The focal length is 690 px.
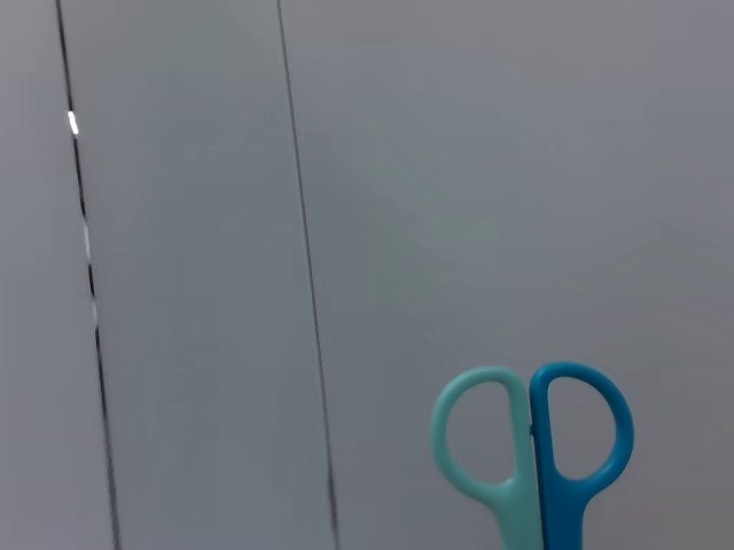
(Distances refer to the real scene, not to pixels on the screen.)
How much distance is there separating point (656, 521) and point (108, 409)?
610 mm

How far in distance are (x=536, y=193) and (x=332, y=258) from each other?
183 mm

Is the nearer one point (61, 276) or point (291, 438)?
point (291, 438)

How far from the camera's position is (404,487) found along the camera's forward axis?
0.523 m

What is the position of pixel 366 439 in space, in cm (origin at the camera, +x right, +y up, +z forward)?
(-0.7, -12.8, 54.7)

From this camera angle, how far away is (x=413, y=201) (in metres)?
0.510

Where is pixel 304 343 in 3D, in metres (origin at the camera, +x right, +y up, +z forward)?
(-0.060, -0.057, 0.588)

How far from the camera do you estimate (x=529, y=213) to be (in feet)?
1.488

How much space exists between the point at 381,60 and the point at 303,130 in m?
0.092

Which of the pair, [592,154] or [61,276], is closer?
[592,154]

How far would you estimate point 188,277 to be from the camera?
0.694 m

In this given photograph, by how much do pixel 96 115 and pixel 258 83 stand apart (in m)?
0.251

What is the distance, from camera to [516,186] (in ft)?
1.506

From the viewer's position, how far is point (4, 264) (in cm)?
79.3

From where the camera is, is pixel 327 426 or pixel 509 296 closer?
pixel 509 296

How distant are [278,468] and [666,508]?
32.6 cm

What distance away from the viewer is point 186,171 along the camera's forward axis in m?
0.685

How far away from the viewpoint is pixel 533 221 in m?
0.452

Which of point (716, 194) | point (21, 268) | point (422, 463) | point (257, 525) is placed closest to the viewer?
point (716, 194)

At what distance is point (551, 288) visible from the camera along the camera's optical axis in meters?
0.445

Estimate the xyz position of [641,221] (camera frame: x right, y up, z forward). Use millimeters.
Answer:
(161, 33, 422)

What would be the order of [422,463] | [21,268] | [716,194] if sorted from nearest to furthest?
1. [716,194]
2. [422,463]
3. [21,268]

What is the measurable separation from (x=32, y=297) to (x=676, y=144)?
0.702m
